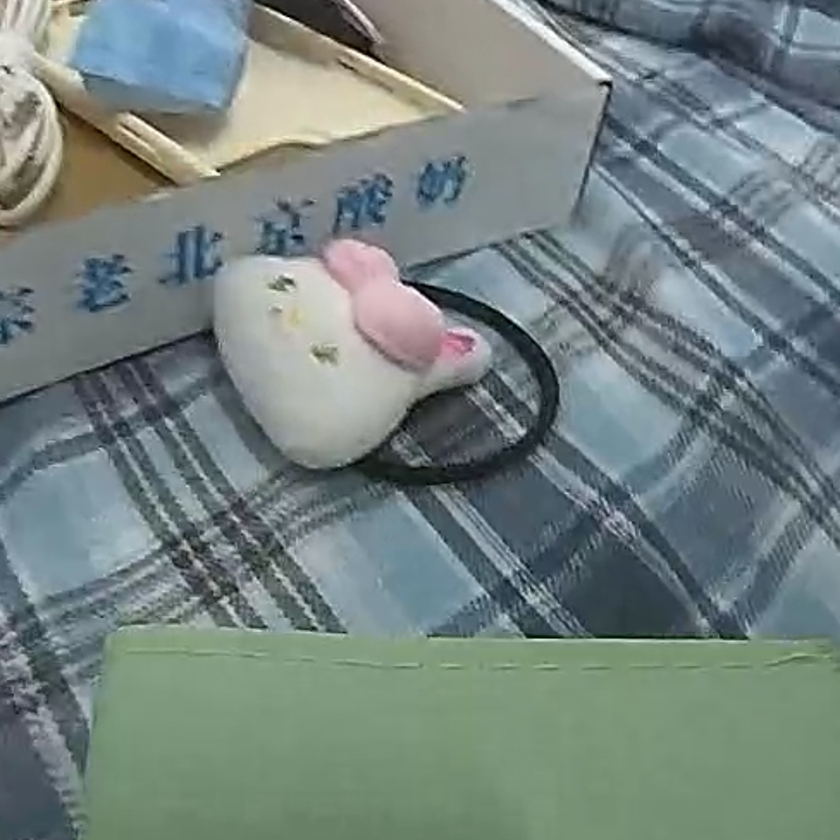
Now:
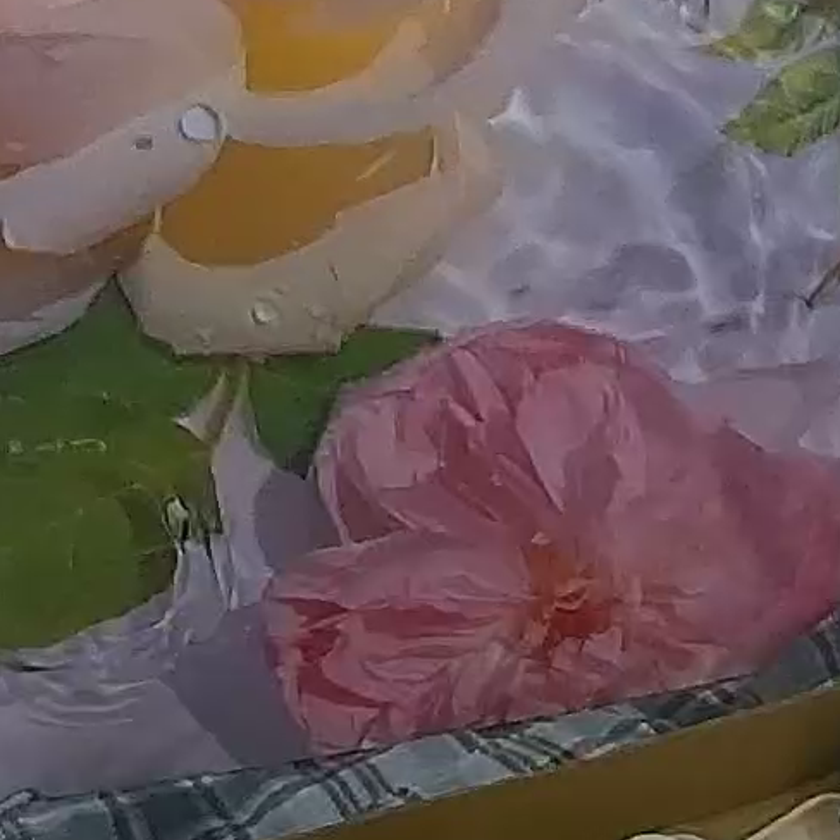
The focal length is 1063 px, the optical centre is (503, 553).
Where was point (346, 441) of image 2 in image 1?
out of view
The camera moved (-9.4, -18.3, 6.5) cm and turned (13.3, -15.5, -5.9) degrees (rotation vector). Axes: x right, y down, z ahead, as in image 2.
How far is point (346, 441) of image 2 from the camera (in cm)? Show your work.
Match in image 1: out of view, so can't triangulate
Depth ~ 25.7 cm
